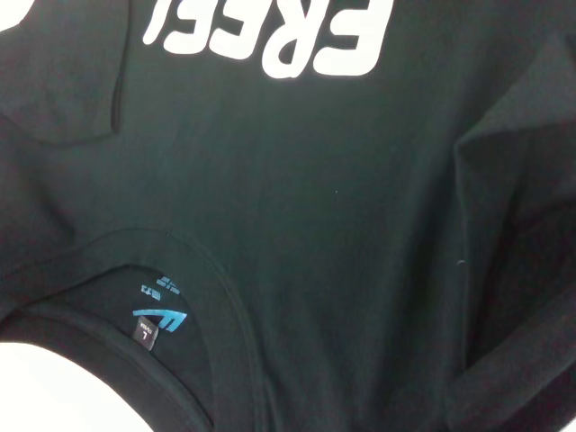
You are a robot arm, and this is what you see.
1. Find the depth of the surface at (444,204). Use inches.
8.6in, roughly.
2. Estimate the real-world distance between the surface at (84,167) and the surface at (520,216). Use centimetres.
The distance is about 26.7cm.
